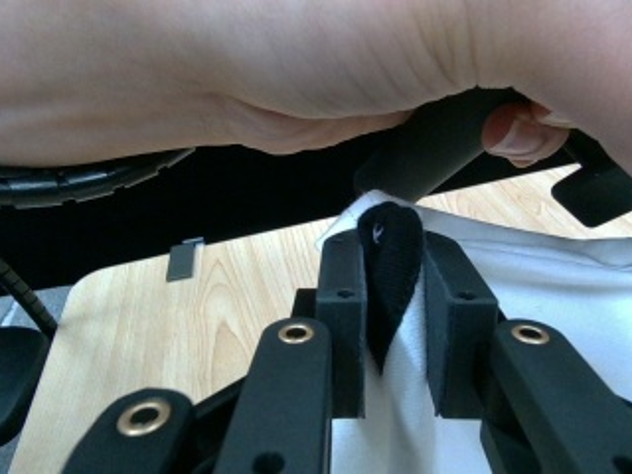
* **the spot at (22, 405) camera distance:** 283 mm
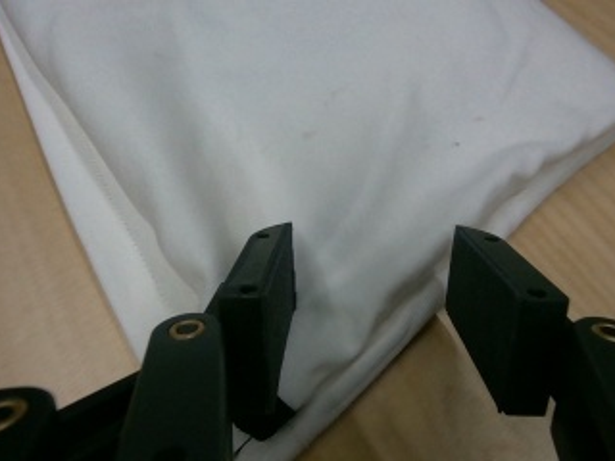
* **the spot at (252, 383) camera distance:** 68 mm
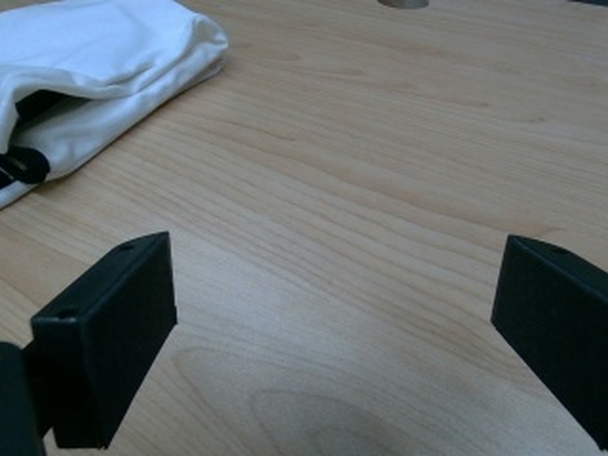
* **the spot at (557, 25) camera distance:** 356 mm
